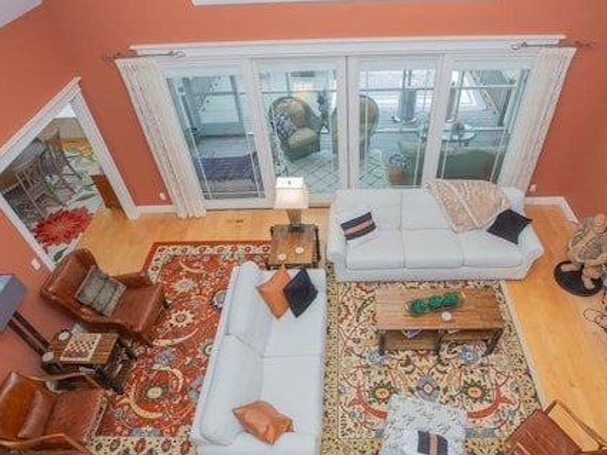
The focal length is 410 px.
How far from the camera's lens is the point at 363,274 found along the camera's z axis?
5.25 meters

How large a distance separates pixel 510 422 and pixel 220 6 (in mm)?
5450

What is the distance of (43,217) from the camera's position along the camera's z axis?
23.4ft

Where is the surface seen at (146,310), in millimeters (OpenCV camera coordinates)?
(-1763, 957, 4870)

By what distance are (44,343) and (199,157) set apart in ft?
10.2

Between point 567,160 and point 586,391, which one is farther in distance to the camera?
point 567,160

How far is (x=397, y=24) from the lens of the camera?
4.82 meters

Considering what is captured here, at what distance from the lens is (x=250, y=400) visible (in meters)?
3.79

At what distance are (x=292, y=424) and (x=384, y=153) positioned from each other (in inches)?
160

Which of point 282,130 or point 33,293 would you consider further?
point 282,130

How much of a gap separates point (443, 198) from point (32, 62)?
502 centimetres

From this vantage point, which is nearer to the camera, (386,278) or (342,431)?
(342,431)

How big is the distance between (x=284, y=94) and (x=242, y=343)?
337cm

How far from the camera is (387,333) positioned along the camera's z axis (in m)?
4.45

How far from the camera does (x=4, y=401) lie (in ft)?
13.0

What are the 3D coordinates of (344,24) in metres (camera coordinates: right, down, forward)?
(0.51, -2.34, 4.89)

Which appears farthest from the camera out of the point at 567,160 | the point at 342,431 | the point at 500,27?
the point at 567,160

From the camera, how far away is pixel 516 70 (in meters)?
5.15

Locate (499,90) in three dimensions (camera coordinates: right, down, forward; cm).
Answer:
(262, -182, 536)

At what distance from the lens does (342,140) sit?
233 inches

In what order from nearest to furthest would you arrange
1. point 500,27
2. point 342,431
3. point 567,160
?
1. point 342,431
2. point 500,27
3. point 567,160

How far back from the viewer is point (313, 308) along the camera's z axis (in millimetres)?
4544

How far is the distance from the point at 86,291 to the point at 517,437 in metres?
4.57
